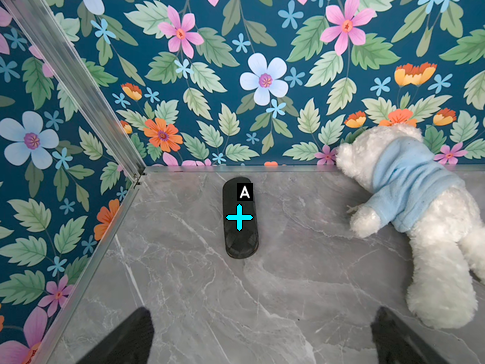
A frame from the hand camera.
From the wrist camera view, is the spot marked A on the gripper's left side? yes
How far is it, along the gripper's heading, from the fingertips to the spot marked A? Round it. ~12 inches
